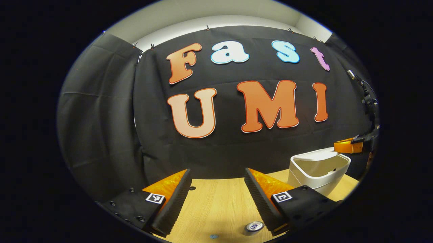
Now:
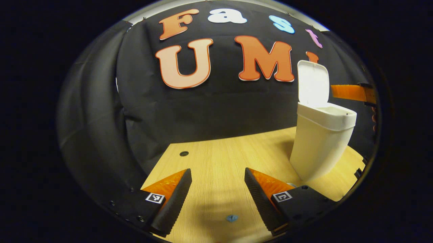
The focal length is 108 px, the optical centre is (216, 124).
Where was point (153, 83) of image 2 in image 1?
[167, 127]
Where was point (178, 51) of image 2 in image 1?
[186, 101]
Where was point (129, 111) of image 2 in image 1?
[146, 149]
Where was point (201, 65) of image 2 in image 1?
[206, 119]
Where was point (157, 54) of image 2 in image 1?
[168, 101]
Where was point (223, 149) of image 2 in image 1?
[225, 190]
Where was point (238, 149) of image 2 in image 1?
[237, 191]
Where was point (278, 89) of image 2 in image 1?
[281, 136]
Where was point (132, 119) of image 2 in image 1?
[149, 157]
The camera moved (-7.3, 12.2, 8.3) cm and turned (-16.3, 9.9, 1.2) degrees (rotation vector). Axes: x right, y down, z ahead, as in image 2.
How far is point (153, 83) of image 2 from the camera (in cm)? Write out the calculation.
Match in image 1: (167, 127)
Lens distortion: too large to triangulate
Depth: about 47.6 cm
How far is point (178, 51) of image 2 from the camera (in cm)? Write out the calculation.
Match in image 1: (186, 101)
Lens distortion: too large to triangulate
Depth: about 41.1 cm
